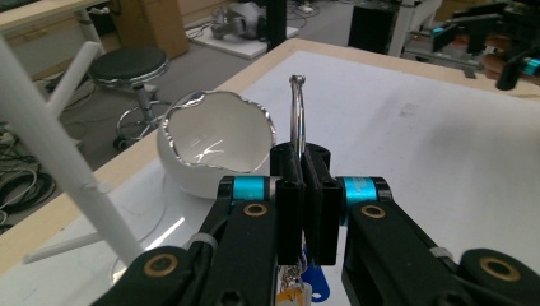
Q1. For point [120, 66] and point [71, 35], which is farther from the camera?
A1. point [71, 35]

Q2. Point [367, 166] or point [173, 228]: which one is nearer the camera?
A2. point [173, 228]

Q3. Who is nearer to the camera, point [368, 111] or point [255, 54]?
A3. point [368, 111]

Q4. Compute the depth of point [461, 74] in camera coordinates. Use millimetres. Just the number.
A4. 603

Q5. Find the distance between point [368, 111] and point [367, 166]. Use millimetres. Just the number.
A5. 142

